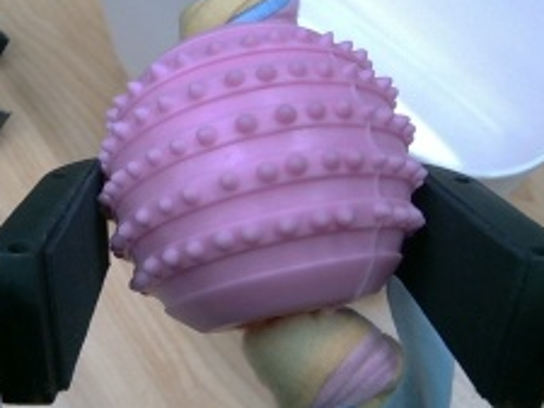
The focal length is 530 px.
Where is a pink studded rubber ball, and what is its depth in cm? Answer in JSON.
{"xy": [264, 175], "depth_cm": 7.5}
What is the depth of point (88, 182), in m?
0.092
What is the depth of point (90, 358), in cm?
27.7
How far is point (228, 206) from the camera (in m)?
0.077
